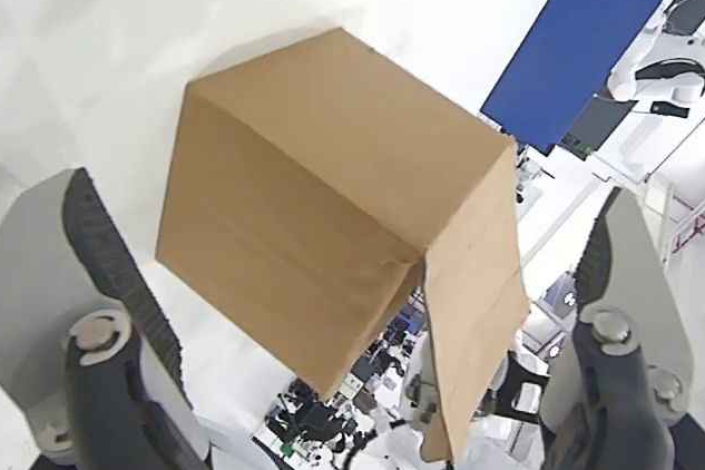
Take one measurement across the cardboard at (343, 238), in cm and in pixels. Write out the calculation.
Real size ~ 10.3 cm
Edges: (270, 351), (438, 95)
Apparent size = sqrt((438 - 270)**2 + (351 - 95)**2) = 306 px
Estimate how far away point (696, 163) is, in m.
7.133
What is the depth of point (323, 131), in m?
0.149
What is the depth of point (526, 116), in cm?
113.7
